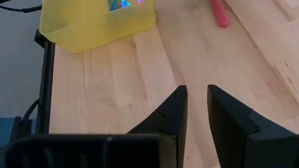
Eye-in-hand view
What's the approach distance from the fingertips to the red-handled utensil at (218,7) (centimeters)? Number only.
28
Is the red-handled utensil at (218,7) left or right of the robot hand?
right
